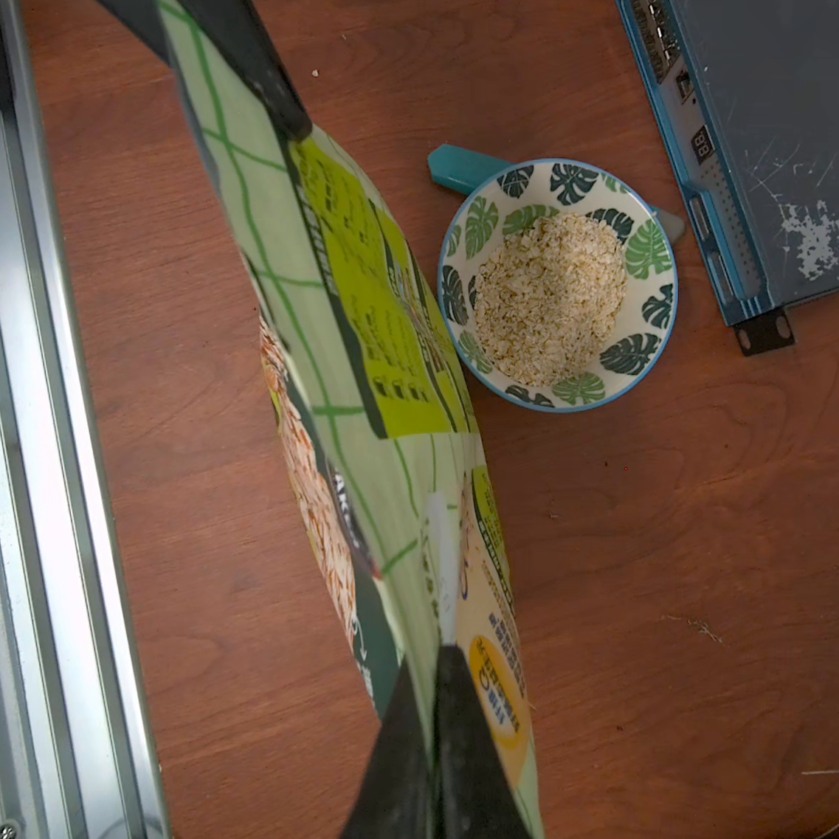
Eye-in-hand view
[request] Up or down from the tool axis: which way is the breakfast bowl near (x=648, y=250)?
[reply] up
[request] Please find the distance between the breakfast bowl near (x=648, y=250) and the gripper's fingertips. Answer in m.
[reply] 0.242
